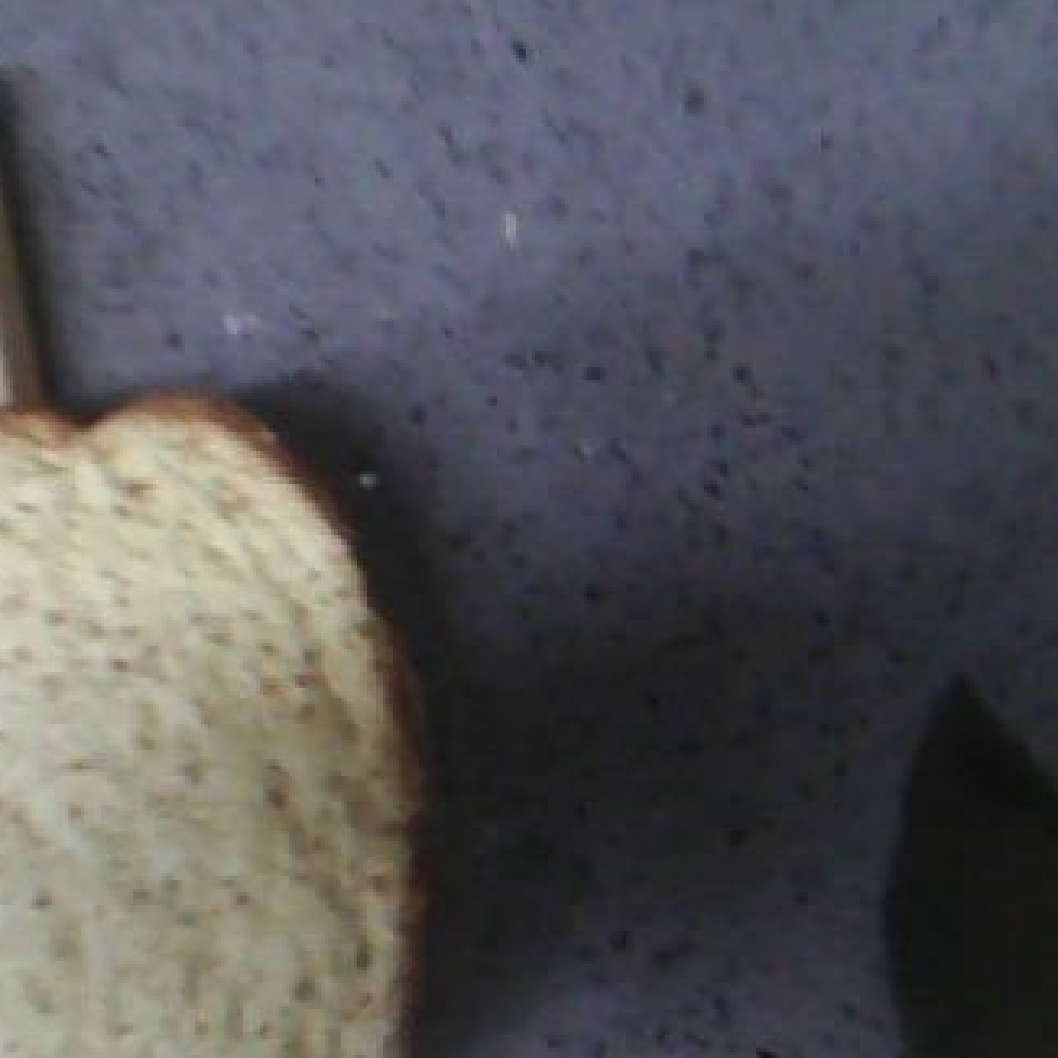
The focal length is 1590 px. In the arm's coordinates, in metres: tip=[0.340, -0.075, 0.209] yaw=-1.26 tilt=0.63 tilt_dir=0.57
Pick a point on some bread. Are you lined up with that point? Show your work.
Bread: at (69, 666)
Going straight down, the gripper lands at: (512, 875)
Offset right in the picture ≈ -0.049 m
Offset up in the picture ≈ 0.026 m
Picture right, in the arm's axes = (cos(yaw), sin(yaw)) = (cos(-1.26), sin(-1.26)) = (0.306, -0.952)
Picture up, in the arm's axes = (-sin(yaw), cos(yaw)) = (0.952, 0.306)
Move = offset right × picture right + offset up × picture up = -0.049 × (0.306, -0.952) + 0.026 × (0.952, 0.306) = (0.010, 0.055) m
New position = tip + move = (0.340, -0.075) + (0.010, 0.055) = (0.350, -0.020) m
Distance to move = √(0.010² + 0.055²) = 0.056 m
Lined up (within 0.02 m)? 0.056 ≥ 0.02, so no
